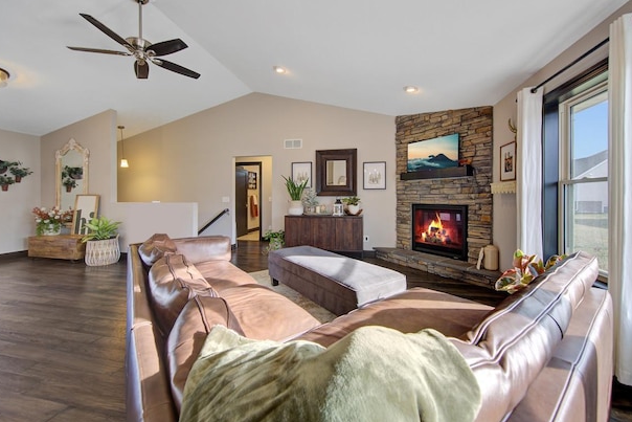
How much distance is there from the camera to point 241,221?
722cm

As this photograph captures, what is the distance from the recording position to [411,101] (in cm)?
415

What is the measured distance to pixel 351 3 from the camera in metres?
2.32

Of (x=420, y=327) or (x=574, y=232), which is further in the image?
(x=574, y=232)

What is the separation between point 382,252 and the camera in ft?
16.1

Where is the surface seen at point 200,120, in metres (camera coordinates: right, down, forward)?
(-2.67, -2.08, 6.14)

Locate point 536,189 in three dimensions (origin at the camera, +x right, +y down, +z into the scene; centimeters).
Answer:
(224, -23, 268)

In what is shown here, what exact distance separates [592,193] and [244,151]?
5.53 m

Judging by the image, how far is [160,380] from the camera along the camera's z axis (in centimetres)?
72

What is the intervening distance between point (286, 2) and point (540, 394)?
319 cm

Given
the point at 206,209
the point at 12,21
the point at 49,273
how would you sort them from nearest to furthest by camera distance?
the point at 12,21 < the point at 49,273 < the point at 206,209

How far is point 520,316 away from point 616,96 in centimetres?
189

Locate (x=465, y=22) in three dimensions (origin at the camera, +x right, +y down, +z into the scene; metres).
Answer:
(1.29, -1.63, 2.26)

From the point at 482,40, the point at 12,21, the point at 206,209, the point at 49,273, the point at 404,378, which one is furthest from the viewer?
the point at 206,209

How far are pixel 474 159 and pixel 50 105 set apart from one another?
6.98 m

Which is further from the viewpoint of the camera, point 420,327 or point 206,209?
point 206,209

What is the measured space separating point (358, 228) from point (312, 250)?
66.6 inches

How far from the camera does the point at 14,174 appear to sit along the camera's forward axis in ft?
17.4

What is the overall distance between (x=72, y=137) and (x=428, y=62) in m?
6.54

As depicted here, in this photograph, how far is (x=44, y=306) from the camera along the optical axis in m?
2.84

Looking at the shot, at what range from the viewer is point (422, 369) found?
0.50 metres

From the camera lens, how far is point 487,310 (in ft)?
5.48

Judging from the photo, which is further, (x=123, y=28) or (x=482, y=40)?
(x=123, y=28)
